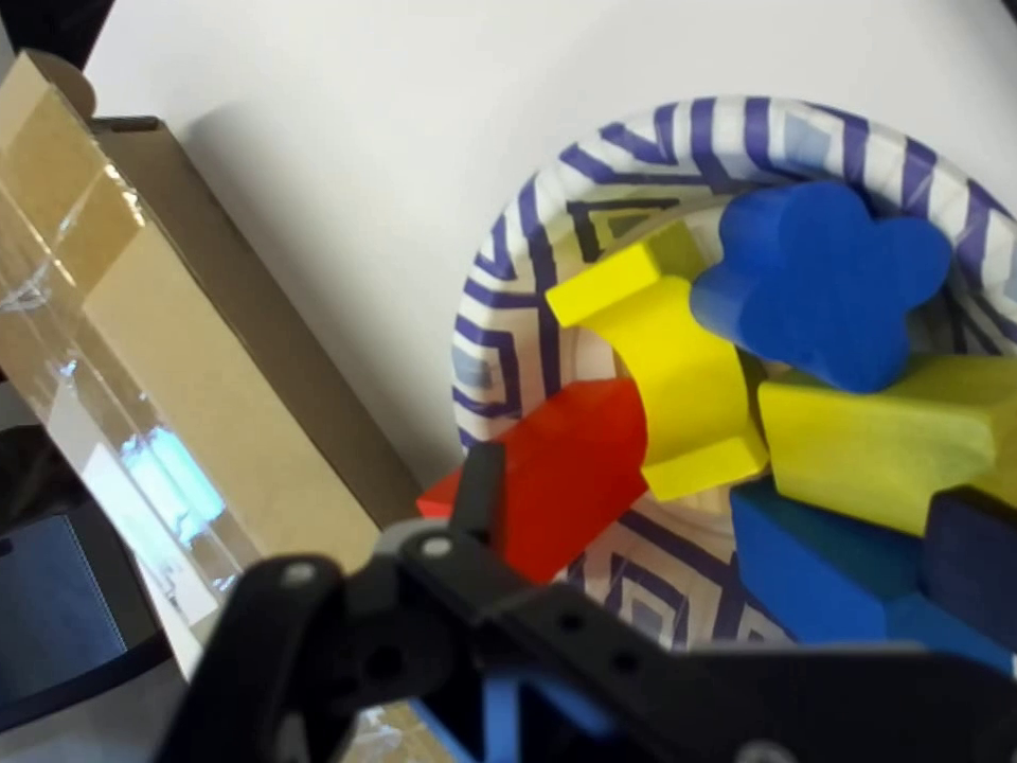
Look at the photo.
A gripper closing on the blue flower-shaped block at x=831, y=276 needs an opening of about 4.1 cm.
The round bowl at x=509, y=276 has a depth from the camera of 18.8 cm.
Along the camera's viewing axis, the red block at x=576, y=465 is 20.0 cm out.
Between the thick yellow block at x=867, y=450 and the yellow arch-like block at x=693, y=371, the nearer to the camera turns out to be the thick yellow block.
